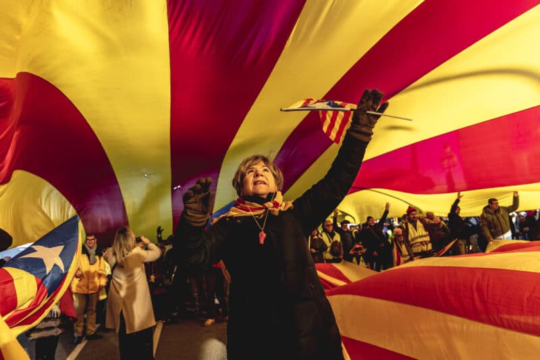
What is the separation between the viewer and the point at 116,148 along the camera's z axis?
10.9 ft

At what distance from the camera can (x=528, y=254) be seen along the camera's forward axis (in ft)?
6.72

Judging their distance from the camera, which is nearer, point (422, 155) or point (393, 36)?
point (393, 36)

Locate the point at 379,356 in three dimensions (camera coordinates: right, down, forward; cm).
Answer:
(61, 99, 211)

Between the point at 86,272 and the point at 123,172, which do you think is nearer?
the point at 123,172

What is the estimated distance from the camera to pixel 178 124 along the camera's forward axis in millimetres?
3293

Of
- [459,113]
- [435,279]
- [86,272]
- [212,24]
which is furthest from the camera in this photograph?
[86,272]

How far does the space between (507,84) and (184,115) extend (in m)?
2.82

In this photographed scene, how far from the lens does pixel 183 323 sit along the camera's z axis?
5531 mm

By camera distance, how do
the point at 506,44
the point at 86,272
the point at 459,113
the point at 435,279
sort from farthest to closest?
the point at 86,272
the point at 459,113
the point at 506,44
the point at 435,279

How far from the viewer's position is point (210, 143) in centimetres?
354

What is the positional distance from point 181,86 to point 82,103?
0.75 meters

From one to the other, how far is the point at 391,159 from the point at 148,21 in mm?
3028

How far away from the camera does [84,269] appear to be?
5035 mm

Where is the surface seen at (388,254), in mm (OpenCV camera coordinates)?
(1870, 1183, 5953)

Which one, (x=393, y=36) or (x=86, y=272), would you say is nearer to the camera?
(x=393, y=36)

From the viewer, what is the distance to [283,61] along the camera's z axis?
3.09 meters

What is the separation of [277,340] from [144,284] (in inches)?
102

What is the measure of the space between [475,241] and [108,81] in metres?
7.42

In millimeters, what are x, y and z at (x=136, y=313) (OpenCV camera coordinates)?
(-1194, 1185, 3359)

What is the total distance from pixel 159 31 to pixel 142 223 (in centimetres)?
225

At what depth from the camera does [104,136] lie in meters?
3.21

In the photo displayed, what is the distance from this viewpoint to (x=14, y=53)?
198cm
